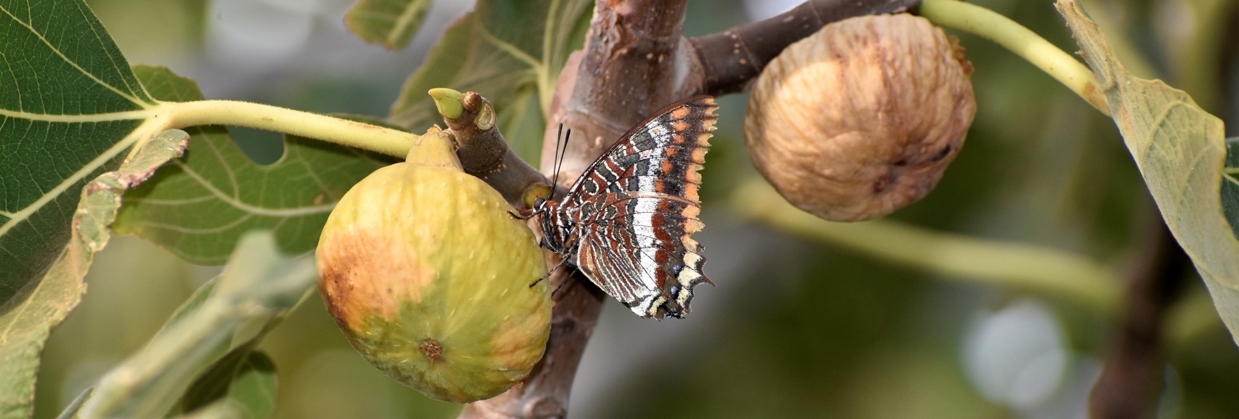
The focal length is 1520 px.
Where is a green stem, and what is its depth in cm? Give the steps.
Pixel: (948, 251)
Opposite edges: (732, 207), (1119, 292)
Apparent span = √((1119 - 732)² + (292 - 207)²) = 396 px
Actual span ≈ 10.7 cm
Distance from the camera = focal length × actual span / apparent span = 1520 × 10.7 / 396 = 41.1 cm
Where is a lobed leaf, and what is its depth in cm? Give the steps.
Pixel: (237, 187)
Opposite edges: (125, 196), (393, 160)
Apparent span = √((393 - 125)² + (196 - 160)²) = 270 px
Actual span ≈ 5.1 cm
Distance from the camera = focal length × actual span / apparent span = 1520 × 5.1 / 270 = 28.7 cm
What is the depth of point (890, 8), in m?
0.261
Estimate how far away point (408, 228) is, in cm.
21.1
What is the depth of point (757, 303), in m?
0.489
